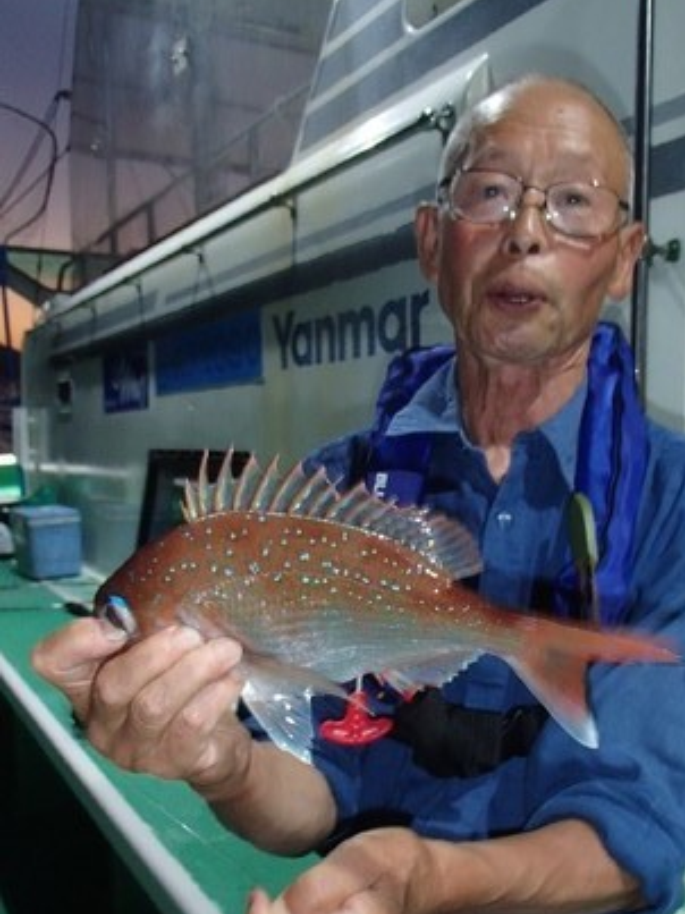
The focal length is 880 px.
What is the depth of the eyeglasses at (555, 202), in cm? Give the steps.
Edges: (439, 193), (626, 217)
Actual span ≈ 15.0 cm
Apparent span = √((626 - 439)² + (217 - 193)²) = 189 px
Distance from the camera = focal length · actual span / apparent span = 880 · 15.0 / 189 = 69.8 cm
